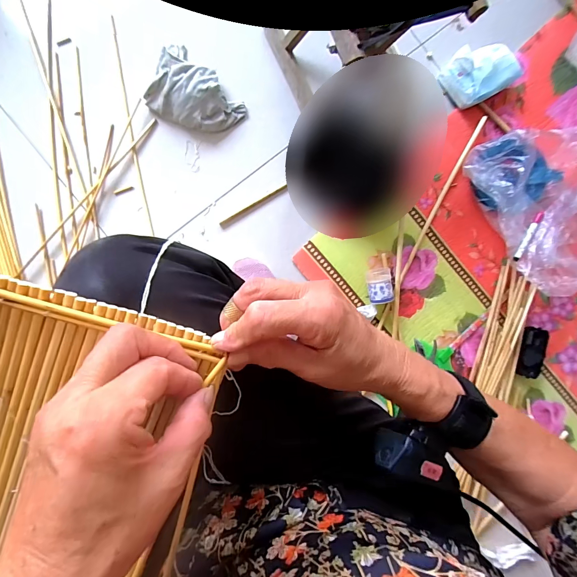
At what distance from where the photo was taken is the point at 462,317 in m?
0.750

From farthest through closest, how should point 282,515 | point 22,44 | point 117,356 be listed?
1. point 22,44
2. point 282,515
3. point 117,356

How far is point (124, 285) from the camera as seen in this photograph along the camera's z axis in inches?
9.09

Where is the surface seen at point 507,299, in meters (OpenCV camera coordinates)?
(0.492, 0.025, 0.741)

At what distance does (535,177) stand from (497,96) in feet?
0.698

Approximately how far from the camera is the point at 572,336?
0.801 m

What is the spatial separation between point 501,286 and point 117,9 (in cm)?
100.5

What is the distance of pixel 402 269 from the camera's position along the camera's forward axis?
2.333 ft

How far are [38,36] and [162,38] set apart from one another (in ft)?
0.818

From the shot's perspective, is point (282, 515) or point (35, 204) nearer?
point (282, 515)

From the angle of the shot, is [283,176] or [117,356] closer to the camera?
[117,356]

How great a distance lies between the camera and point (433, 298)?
73.8cm

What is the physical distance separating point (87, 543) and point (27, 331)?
130mm

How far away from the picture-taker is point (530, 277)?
2.289ft

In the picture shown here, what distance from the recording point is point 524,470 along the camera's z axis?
259mm

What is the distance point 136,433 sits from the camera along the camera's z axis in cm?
16.0

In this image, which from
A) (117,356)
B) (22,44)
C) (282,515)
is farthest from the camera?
(22,44)

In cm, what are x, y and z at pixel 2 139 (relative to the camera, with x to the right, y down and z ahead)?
(-57.9, -30.1, 66.9)

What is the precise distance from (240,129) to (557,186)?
0.659 metres

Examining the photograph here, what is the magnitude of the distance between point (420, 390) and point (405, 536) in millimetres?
95

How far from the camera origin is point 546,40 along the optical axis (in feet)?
2.391

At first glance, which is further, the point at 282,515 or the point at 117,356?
the point at 282,515

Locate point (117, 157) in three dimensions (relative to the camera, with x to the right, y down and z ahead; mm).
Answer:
(-356, -273, 686)
